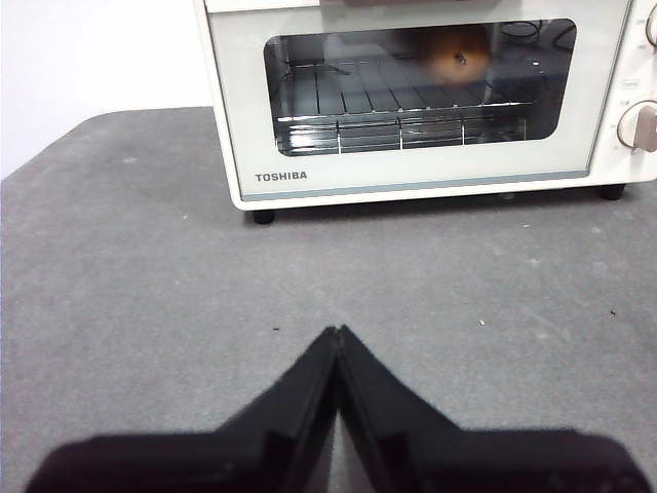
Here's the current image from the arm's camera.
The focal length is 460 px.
Tell me how far into the scene the bare counter located at (133, 266) sits, measured from the camera. Measure in millimetres. Looking through the camera, the bare counter located at (133, 266) is about 372mm away.
How far does the spot at (565, 368) lie from the point of view of this shot, in millimetres? From where the picture was taken, the spot at (565, 368) is about 264mm away.
what is distance of the spot at (245, 59) to the camera
Measure in millimetres. The estimated depth of the spot at (245, 59) from the camera is 327mm.
What's the depth of the spot at (282, 212) in this frame, in millimetres? The spot at (282, 212) lies at roughly 434mm from the camera.
